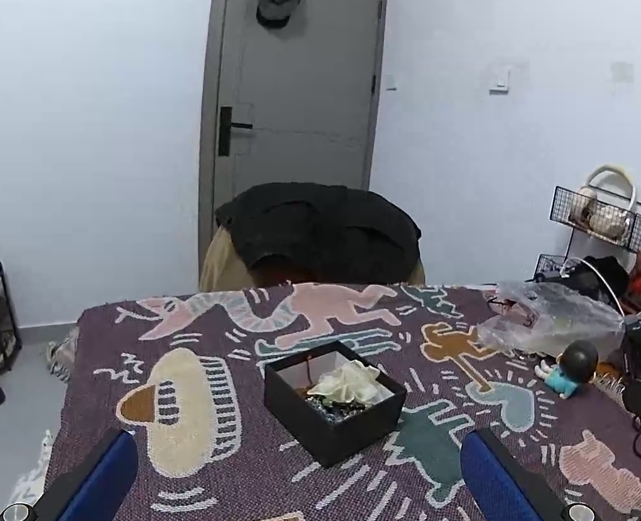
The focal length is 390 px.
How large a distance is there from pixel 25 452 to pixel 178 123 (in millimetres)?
1505

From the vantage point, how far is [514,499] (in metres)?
0.07

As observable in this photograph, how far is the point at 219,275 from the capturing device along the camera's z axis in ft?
2.65

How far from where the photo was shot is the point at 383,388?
0.40m

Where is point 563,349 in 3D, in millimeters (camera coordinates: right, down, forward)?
(389, 126, 516)

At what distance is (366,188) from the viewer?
6.829ft

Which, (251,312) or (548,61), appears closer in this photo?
(251,312)

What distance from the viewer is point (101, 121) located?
1.44 metres

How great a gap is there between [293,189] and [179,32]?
1.16 m

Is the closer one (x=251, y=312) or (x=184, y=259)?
(x=251, y=312)

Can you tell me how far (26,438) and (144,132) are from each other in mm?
1372

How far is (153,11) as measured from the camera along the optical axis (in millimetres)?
1359

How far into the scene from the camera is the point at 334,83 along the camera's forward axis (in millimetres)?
1806

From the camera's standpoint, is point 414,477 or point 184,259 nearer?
point 414,477

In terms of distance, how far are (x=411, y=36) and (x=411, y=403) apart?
1.73 meters

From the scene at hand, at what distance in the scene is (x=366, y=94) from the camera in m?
1.90

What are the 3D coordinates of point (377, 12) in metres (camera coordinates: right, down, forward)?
(0.316, -1.337, 1.746)

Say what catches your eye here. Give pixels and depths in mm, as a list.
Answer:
- dark jacket (322, 233): 891 mm
- cream fabric flower (350, 384): 385 mm
- tabletop (231, 484): 302 mm
